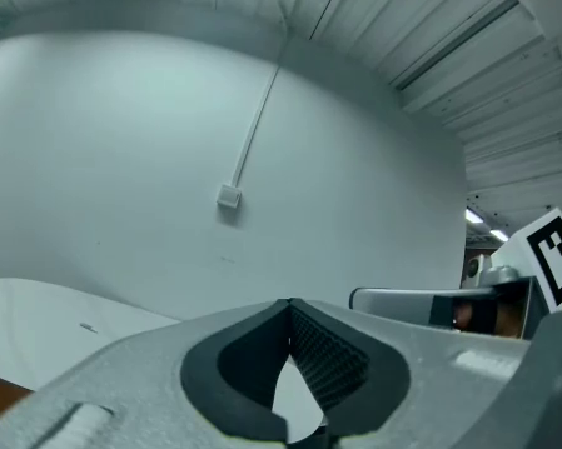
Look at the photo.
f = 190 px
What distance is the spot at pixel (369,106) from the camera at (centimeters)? About 107.2 cm.
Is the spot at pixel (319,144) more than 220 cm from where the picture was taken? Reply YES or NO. NO.
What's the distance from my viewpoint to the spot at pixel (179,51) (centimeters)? About 77.4 cm.
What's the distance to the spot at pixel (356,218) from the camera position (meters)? About 0.994 m.
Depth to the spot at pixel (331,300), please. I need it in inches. About 36.8 in.
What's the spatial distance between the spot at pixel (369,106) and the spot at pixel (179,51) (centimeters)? About 126.6 cm.
